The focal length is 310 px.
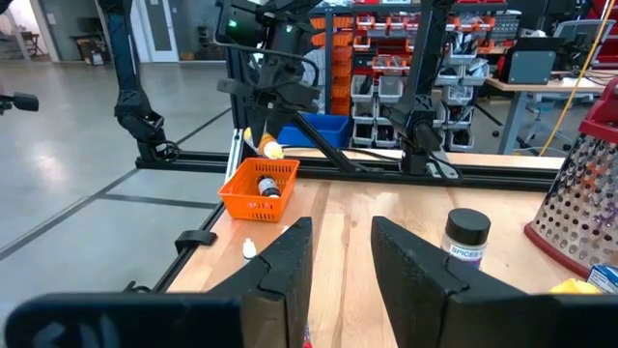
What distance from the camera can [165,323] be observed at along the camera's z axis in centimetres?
3.5

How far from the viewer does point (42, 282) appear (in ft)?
5.136

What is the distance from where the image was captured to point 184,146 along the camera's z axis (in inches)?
119.93

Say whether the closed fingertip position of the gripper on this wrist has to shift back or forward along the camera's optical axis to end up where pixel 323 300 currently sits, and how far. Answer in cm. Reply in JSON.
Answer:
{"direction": "forward", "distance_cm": 28.4}

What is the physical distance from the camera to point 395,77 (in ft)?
7.147

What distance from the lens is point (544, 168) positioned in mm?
670

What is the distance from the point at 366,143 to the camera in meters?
2.369

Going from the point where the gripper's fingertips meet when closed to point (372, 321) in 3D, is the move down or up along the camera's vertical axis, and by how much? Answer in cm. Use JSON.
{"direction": "down", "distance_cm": 15.1}

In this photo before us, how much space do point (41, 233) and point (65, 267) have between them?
0.480 meters

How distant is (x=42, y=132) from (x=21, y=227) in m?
2.194

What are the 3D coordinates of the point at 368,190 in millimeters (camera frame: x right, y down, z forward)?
(117, 31, 636)

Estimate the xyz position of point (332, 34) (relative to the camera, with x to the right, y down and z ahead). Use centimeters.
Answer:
(17.0, -109.7, 241.8)

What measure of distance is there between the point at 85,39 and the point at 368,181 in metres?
7.156

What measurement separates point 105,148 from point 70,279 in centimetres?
198.7

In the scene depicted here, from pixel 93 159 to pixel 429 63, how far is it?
129.59 inches

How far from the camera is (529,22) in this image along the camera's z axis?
369.7 centimetres

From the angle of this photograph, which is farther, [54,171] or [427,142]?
[54,171]

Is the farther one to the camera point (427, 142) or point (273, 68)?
point (427, 142)

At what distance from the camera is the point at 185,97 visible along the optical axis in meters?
4.621

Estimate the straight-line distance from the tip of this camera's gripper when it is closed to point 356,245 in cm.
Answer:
39.1

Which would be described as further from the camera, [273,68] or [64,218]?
[64,218]

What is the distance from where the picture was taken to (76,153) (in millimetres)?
3077

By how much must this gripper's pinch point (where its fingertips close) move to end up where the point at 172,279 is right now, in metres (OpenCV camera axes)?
(-0.200, 0.124, 0.317)

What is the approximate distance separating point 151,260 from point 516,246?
1.749m

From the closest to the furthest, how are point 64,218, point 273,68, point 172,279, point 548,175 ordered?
point 172,279, point 273,68, point 548,175, point 64,218

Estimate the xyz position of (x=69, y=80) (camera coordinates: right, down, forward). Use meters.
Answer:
(-4.126, -1.621, 5.275)

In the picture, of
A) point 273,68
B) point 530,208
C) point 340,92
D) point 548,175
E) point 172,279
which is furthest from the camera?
point 340,92
